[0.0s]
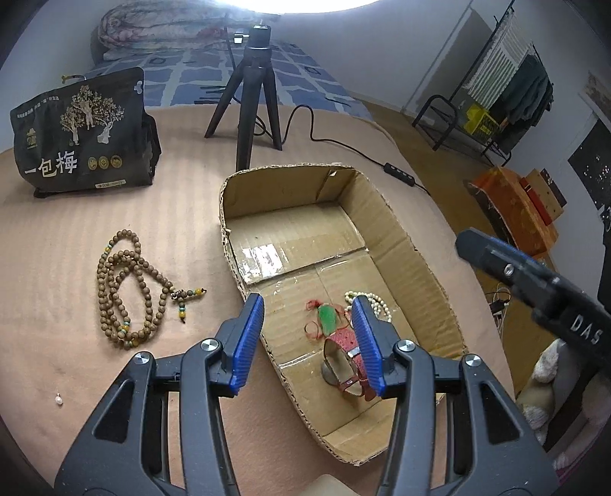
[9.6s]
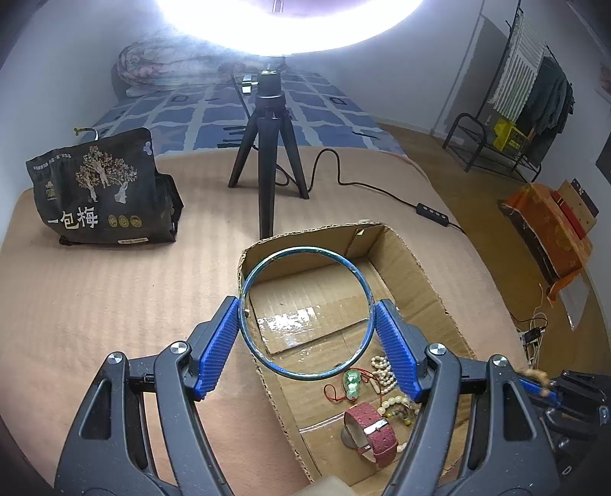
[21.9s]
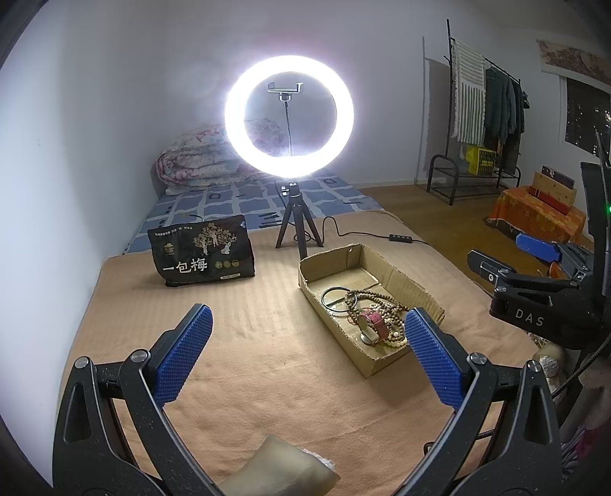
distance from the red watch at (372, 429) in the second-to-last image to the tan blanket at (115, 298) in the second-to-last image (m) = 0.28
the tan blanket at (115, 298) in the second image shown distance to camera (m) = 0.20
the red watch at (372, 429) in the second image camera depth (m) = 0.12
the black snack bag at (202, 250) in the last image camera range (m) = 0.48
